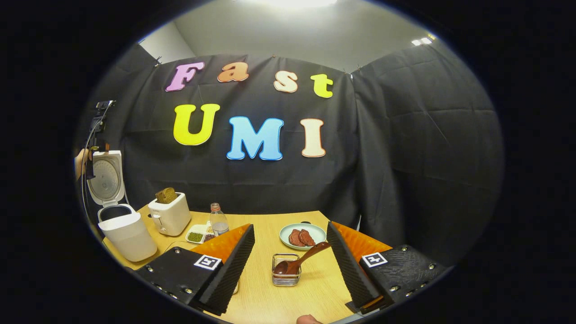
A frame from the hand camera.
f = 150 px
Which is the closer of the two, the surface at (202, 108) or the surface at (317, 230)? The surface at (317, 230).
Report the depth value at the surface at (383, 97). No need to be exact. ~76 cm.
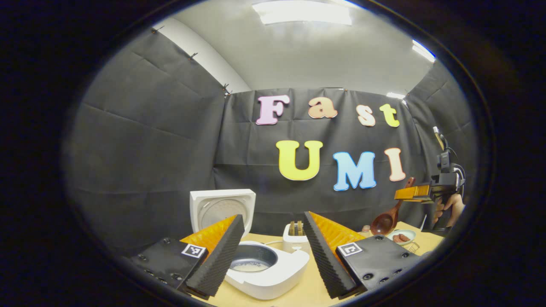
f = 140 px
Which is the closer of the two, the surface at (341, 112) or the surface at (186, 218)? The surface at (186, 218).
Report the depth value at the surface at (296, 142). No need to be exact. ~102 cm.
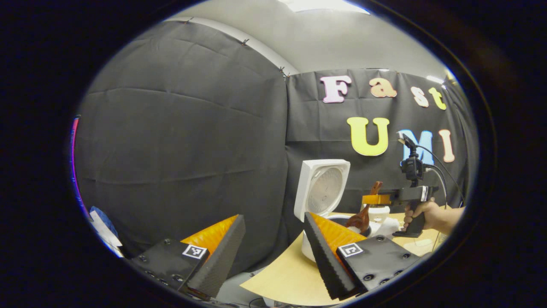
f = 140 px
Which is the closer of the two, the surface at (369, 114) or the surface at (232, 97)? The surface at (232, 97).
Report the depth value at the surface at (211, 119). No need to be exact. ~61 cm.
